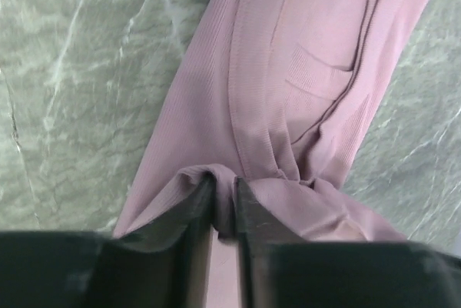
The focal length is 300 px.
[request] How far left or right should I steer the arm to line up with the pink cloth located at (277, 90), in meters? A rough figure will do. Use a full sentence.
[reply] The left/right gap between the gripper fingers and the pink cloth located at (277, 90) measures 0.03 meters right.
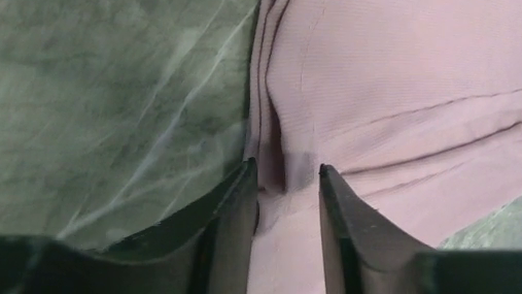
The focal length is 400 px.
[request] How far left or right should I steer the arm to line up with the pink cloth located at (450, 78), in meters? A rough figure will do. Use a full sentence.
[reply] The left/right gap between the gripper fingers and the pink cloth located at (450, 78) measures 0.09 meters right.
